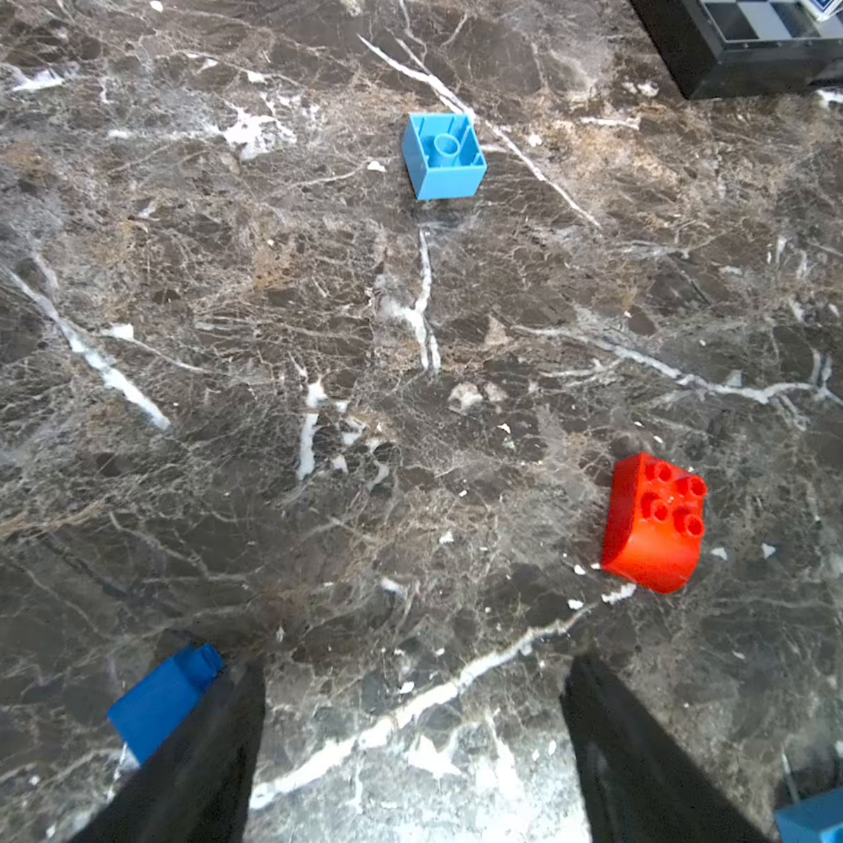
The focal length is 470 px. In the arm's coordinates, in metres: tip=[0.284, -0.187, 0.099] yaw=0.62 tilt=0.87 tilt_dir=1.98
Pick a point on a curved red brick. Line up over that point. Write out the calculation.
Curved red brick: pixel (655, 520)
Where the gripper would land: (351, 645)
Offset right in the image ≈ 0.118 m
Offset up in the image ≈ 0.042 m
Image right, in the arm's axes = (cos(yaw), sin(yaw)) = (cos(0.62), sin(0.62)) = (0.814, 0.581)
Image up, in the arm's axes = (-sin(yaw), cos(yaw)) = (-0.581, 0.814)
Move = offset right * image right + offset up * image up = 0.118 * (0.814, 0.581) + 0.042 * (-0.581, 0.814) = (0.072, 0.103) m
Target = tip + move = (0.284, -0.187) + (0.072, 0.103) = (0.356, -0.084) m
Length of the move = sqrt(0.072^2 + 0.103^2) = 0.126 m
Lined up to begin with (within 0.02 m)? 0.126 >= 0.02, so no
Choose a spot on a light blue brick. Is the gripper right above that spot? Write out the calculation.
Light blue brick: pixel (443, 154)
Where the gripper would land: (351, 645)
Offset right in the image ≈ 0.032 m
Offset up in the image ≈ 0.202 m
Image right, in the arm's axes = (cos(yaw), sin(yaw)) = (cos(0.62), sin(0.62)) = (0.814, 0.581)
Image up, in the arm's axes = (-sin(yaw), cos(yaw)) = (-0.581, 0.814)
Move = offset right * image right + offset up * image up = 0.032 * (0.814, 0.581) + 0.202 * (-0.581, 0.814) = (-0.091, 0.183) m
Target = tip + move = (0.284, -0.187) + (-0.091, 0.183) = (0.193, -0.004) m
Length of the move = sqrt((-0.091)^2 + 0.183^2) = 0.204 m
Lined up (within 0.02 m)? 0.204 >= 0.02, so no
